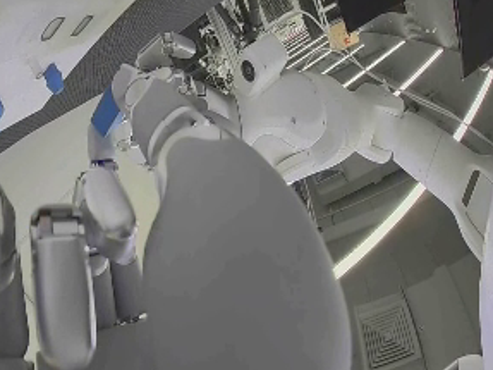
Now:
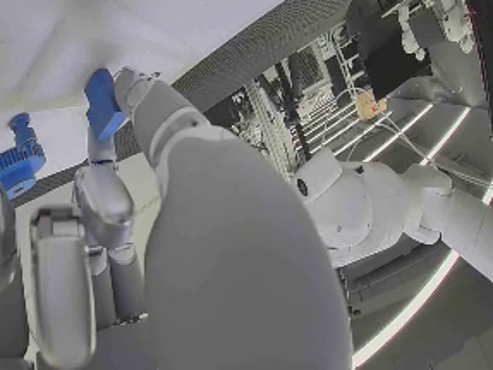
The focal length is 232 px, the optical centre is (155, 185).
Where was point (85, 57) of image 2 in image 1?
[21, 18]
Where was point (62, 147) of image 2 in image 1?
[16, 94]
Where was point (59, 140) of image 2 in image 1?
[12, 88]
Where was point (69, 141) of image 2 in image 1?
[22, 89]
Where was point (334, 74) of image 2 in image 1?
[305, 6]
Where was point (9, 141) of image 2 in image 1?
out of view
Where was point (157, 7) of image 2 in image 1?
out of view
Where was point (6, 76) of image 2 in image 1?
out of view
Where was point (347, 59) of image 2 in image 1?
out of view
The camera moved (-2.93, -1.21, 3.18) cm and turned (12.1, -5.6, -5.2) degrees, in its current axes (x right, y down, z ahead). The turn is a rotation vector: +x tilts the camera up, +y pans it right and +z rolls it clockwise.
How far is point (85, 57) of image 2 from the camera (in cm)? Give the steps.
Match in image 1: (21, 18)
Lens distortion: too large to triangulate
Depth by eye: about 10.8 cm
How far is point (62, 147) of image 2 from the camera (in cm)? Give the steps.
Match in image 1: (16, 94)
Lens distortion: too large to triangulate
Depth by eye: about 21.2 cm
